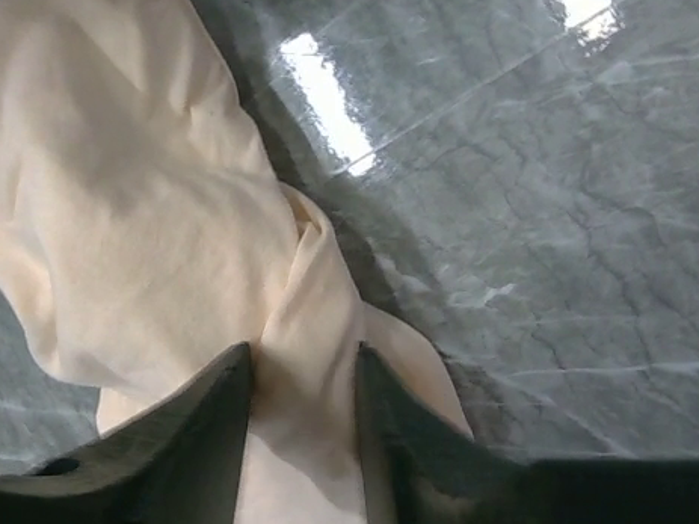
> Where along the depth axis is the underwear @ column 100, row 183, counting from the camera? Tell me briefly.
0.139 meters, roughly.
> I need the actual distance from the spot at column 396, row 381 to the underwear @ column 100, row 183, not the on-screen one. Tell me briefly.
About 0.083 meters.
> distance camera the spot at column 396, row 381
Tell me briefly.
Somewhere near 0.115 meters.
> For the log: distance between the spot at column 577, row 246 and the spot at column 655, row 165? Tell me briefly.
About 0.027 meters, straight-line.
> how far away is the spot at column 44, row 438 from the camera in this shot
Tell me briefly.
About 0.258 meters.
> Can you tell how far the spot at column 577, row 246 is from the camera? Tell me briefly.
About 0.159 meters from the camera.
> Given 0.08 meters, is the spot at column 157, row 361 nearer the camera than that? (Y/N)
N
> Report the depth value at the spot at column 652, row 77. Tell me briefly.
The camera is 0.144 meters from the spot at column 652, row 77.
